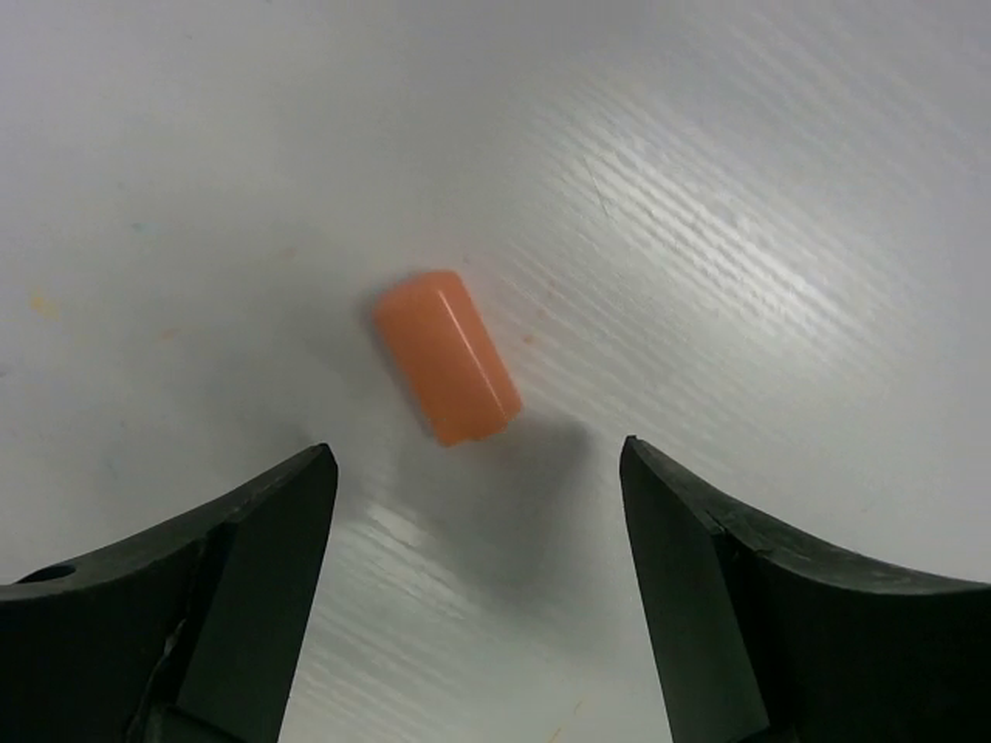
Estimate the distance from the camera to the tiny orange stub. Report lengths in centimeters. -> 15.4 cm
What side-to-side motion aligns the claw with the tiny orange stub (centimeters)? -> left by 0.8 cm
